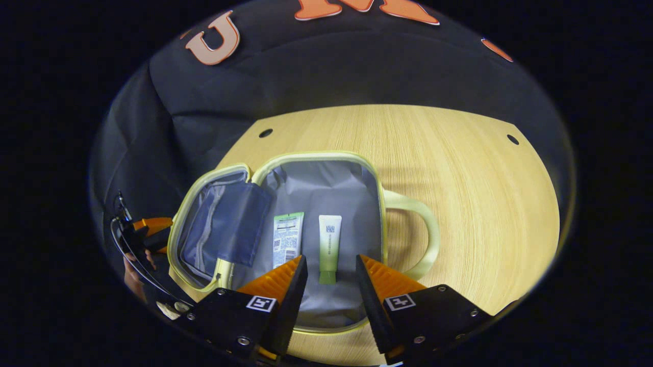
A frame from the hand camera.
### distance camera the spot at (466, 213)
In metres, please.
approximately 0.204 m

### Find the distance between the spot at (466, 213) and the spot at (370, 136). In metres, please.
approximately 0.281 m

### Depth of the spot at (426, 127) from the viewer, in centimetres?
approximately 33.6 cm

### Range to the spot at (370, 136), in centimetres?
approximately 35.9 cm

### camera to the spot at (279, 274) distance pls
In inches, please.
approximately 4.2 in

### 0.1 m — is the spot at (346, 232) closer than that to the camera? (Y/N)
N

